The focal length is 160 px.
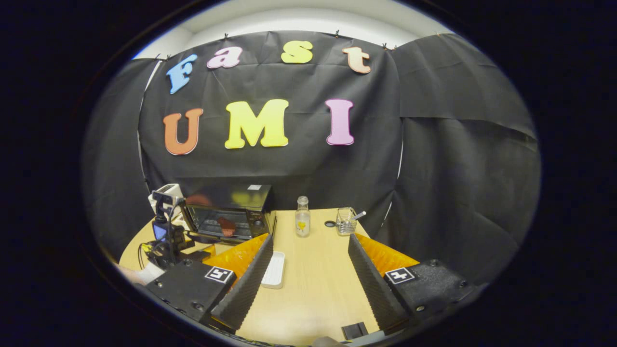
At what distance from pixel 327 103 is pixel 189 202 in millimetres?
833

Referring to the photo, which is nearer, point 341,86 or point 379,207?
point 341,86

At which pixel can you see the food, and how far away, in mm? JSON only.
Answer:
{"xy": [225, 225], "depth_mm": 519}

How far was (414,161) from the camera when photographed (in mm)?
750

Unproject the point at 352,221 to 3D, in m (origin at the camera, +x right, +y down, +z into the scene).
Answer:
(0.164, 0.193, 0.551)

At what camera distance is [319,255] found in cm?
45.8

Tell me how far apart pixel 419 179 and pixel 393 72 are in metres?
0.831

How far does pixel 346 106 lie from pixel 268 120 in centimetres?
43.8

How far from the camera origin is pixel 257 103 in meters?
0.713

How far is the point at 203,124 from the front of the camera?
67.4cm

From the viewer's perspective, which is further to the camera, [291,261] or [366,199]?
[366,199]

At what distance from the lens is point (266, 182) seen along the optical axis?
82.3 centimetres

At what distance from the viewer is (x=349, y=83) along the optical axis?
2.393 ft

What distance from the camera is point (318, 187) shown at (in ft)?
2.849

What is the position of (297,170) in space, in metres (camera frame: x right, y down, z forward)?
(-0.061, -0.039, 0.828)

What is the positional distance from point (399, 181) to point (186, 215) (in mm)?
1146

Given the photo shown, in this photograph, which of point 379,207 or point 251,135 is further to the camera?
point 379,207

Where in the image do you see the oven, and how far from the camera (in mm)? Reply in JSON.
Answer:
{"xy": [226, 197], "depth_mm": 492}

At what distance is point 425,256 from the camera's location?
0.587 meters
